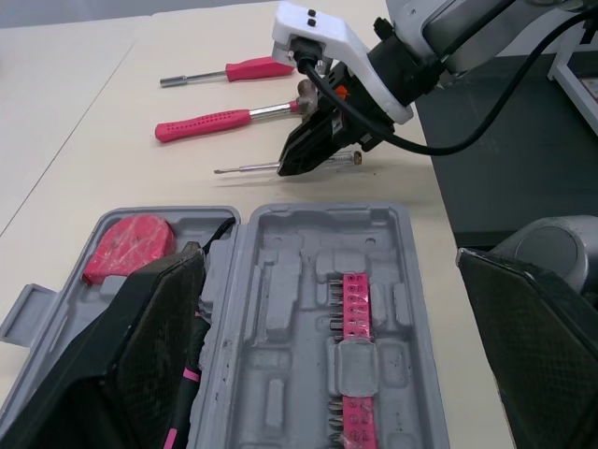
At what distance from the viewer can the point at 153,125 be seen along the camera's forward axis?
0.412 m

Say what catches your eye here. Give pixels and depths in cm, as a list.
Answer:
- pink bit strip [356,324]: 22.4 cm

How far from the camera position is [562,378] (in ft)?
0.208

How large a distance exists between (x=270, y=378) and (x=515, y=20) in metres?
0.256

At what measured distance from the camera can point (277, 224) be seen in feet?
0.931

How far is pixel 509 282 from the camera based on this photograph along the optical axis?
0.256ft

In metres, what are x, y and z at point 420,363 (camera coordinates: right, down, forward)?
(0.066, 0.078, 0.208)

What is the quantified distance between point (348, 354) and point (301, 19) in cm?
20.5

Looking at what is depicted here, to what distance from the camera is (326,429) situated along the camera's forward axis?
7.73 inches

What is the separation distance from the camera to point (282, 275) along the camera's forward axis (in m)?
0.252

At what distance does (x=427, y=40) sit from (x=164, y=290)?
23.1cm

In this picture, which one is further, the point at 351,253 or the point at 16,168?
the point at 16,168

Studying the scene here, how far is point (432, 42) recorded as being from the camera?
0.761 ft

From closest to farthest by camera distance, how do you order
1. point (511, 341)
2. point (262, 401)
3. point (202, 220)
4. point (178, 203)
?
point (511, 341) → point (262, 401) → point (202, 220) → point (178, 203)

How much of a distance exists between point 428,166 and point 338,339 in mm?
188

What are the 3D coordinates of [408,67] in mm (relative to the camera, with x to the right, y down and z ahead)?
(69, -104, 241)

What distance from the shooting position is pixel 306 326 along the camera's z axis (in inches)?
9.18

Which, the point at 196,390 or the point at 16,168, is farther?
the point at 16,168
